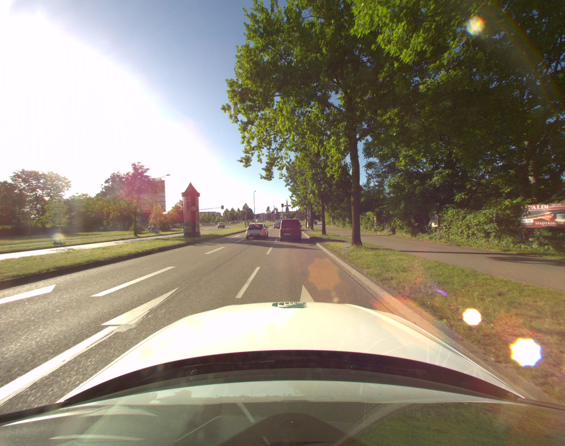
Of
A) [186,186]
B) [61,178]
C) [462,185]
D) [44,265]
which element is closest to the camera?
[44,265]

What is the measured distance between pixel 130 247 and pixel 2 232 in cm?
8049

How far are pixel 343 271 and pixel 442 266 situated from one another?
273 cm

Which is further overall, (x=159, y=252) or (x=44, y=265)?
(x=159, y=252)

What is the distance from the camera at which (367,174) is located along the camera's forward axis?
16.5m

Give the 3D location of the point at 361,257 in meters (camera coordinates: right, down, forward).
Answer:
(2.67, 1.28, 7.57)

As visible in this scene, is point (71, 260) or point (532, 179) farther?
point (532, 179)

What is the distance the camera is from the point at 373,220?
21053mm

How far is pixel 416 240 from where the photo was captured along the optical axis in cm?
1283

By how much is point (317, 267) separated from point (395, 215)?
35.7 feet

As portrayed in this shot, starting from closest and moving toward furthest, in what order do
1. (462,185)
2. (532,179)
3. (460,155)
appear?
1. (460,155)
2. (532,179)
3. (462,185)

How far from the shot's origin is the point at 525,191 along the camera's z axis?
9229mm

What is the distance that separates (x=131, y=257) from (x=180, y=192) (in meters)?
11.2

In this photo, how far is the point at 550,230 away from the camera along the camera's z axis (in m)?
7.45

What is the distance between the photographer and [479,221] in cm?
954

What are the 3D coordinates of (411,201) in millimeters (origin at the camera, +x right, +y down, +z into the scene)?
(7975, -1286, 13521)

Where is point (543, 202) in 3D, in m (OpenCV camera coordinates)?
(9.14, -0.67, 7.53)

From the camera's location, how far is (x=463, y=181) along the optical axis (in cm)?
1225

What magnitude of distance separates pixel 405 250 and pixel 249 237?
12.2 meters

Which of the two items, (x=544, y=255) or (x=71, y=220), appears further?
(x=71, y=220)

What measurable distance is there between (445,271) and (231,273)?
5.86 meters

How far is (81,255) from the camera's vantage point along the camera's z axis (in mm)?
8892

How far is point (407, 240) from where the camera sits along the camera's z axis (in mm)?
12835
